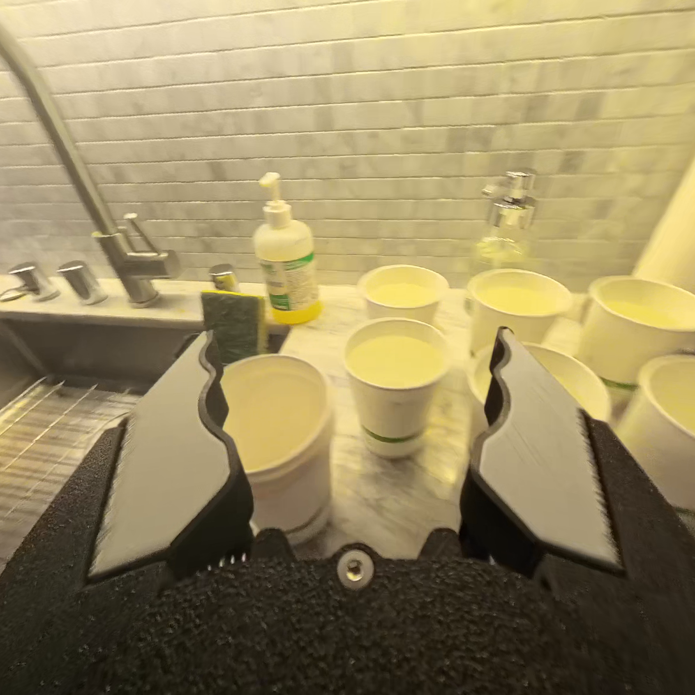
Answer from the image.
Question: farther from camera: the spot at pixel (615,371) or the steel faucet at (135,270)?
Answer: The steel faucet at (135,270).

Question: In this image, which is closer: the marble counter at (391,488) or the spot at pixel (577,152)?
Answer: The marble counter at (391,488).

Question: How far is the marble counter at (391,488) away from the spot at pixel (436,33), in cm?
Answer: 46.9 centimetres.

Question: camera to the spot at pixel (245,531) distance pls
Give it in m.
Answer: 0.076 metres.

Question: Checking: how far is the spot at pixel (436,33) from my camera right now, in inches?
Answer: 14.2 inches.

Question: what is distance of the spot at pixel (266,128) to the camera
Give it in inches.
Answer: 17.8 inches.

